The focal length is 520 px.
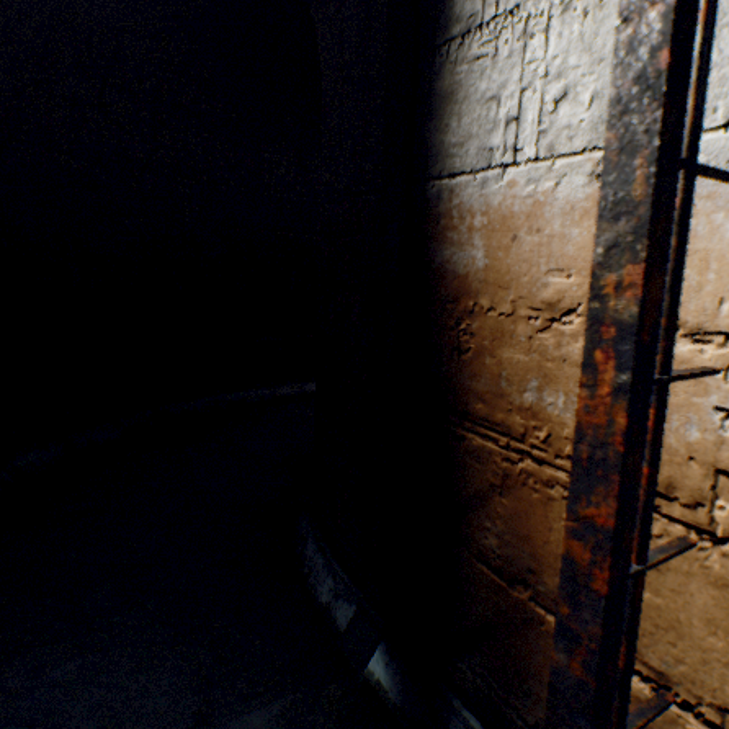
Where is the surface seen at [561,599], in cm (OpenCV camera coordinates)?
(29, 34, 78)

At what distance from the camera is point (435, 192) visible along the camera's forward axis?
1417mm

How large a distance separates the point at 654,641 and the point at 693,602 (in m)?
0.13

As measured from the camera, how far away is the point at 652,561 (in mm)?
828

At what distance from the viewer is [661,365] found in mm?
756

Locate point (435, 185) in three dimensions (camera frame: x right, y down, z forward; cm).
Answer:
(20, -50, 142)

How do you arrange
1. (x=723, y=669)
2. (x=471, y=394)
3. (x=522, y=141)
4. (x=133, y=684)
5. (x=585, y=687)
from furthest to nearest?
(x=133, y=684) → (x=471, y=394) → (x=522, y=141) → (x=723, y=669) → (x=585, y=687)

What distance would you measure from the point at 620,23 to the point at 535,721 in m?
1.41

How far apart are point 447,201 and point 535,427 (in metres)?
0.64

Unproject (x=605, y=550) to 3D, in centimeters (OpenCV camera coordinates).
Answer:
(33, 25, 71)

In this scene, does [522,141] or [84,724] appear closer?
[522,141]

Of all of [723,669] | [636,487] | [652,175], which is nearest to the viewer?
[652,175]

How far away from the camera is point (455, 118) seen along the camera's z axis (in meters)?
1.33

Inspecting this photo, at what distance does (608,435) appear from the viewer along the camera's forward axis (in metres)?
0.69

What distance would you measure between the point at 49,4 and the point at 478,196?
301cm

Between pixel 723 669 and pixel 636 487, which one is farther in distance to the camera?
pixel 723 669

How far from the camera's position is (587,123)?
3.29 ft

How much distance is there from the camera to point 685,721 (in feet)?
3.10

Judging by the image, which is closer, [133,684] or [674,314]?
[674,314]

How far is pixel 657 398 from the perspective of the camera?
0.76 metres

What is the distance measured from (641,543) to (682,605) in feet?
0.77

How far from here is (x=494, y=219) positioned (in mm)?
1238

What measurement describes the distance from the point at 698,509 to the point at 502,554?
1.72 ft
